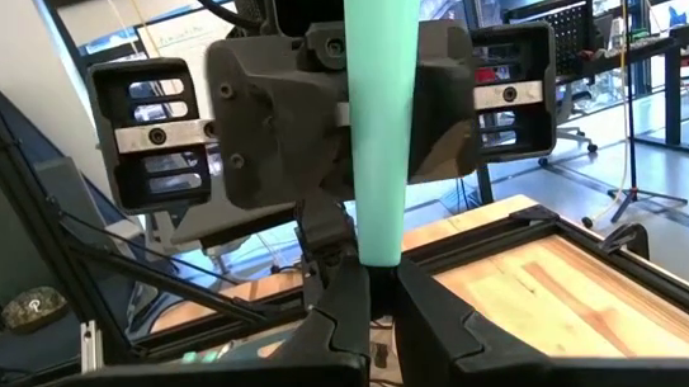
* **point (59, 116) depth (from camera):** 3.0 m.
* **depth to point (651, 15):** 3.2 m.
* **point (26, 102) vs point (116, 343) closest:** Point (116, 343).
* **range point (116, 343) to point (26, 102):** 3.1 m.
